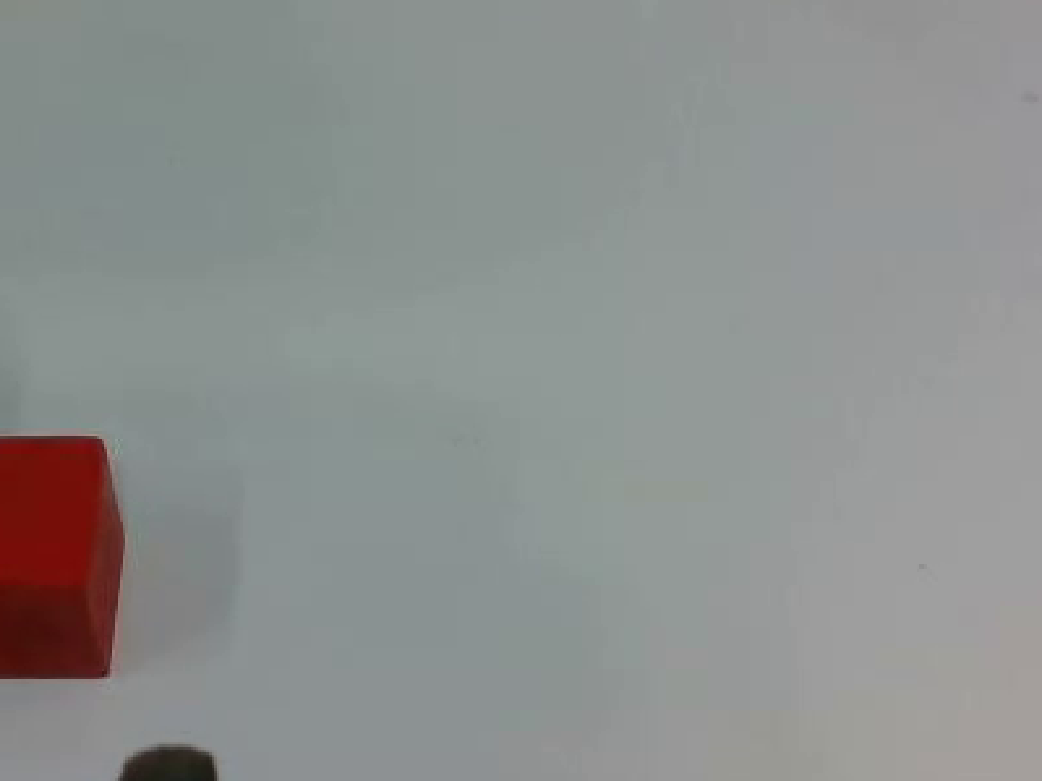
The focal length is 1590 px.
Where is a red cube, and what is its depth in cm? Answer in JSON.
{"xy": [14, 560], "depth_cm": 41.4}
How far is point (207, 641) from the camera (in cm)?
45.2
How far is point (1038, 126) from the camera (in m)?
0.574
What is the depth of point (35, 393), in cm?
51.4
